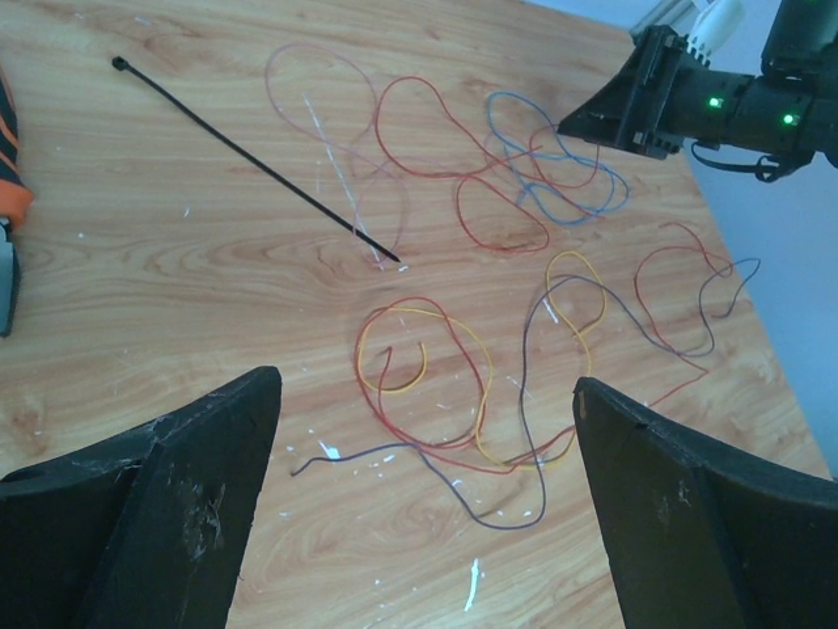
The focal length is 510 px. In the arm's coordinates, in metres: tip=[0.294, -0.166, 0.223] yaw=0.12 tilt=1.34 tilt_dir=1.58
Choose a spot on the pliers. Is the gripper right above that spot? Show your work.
Pliers: pixel (16, 197)
Spot straight below the gripper: (274, 474)
Error right in the image ≈ -0.172 m
Error up in the image ≈ 0.130 m
Image right, in the arm's axes = (cos(yaw), sin(yaw)) = (cos(0.12), sin(0.12)) = (0.993, 0.120)
Image up, in the arm's axes = (-sin(yaw), cos(yaw)) = (-0.120, 0.993)
Move = error right × image right + error up × image up = -0.172 × (0.993, 0.120) + 0.130 × (-0.120, 0.993) = (-0.186, 0.108) m
Goal = tip + move = (0.294, -0.166) + (-0.186, 0.108) = (0.108, -0.058) m
Length of the move = √((-0.186)² + 0.108²) = 0.215 m
Lined up (within 0.02 m)? 0.215 ≥ 0.02, so no
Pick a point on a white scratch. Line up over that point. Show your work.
White scratch: pixel (475, 566)
Spot straight below the gripper: (274, 474)
Error right in the image ≈ 0.151 m
Error up in the image ≈ -0.049 m
Image right, in the arm's axes = (cos(yaw), sin(yaw)) = (cos(0.12), sin(0.12)) = (0.993, 0.120)
Image up, in the arm's axes = (-sin(yaw), cos(yaw)) = (-0.120, 0.993)
Move = error right × image right + error up × image up = 0.151 × (0.993, 0.120) + (-0.049) × (-0.120, 0.993) = (0.156, -0.031) m
Goal = tip + move = (0.294, -0.166) + (0.156, -0.031) = (0.450, -0.197) m
Length of the move = √(0.156² + (-0.031)²) = 0.159 m
Already lined up (within 0.02 m)? 0.159 ≥ 0.02, so no
